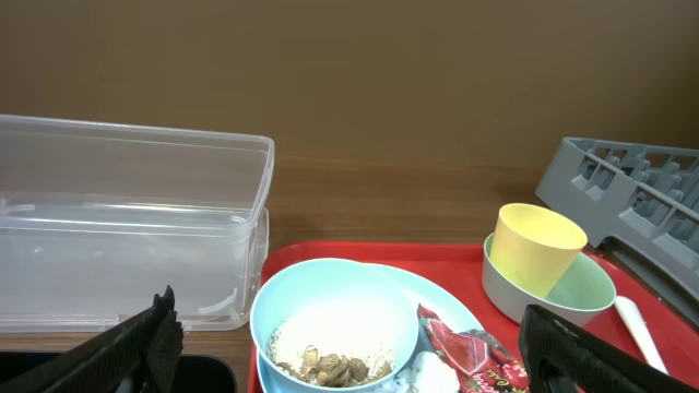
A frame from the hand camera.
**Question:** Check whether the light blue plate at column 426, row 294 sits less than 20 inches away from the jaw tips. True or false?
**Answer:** true

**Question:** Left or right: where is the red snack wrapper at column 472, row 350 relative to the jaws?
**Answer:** I'm going with right.

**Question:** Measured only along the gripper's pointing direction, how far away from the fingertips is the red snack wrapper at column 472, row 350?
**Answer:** Close to 126 millimetres.

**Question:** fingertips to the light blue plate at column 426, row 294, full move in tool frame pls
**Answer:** In gripper coordinates, the offset from the fingertips to the light blue plate at column 426, row 294 is 73 millimetres right, 159 millimetres down and 192 millimetres forward.

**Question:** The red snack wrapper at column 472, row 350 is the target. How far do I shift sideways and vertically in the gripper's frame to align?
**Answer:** It's 97 millimetres right and 159 millimetres down in the gripper's frame.

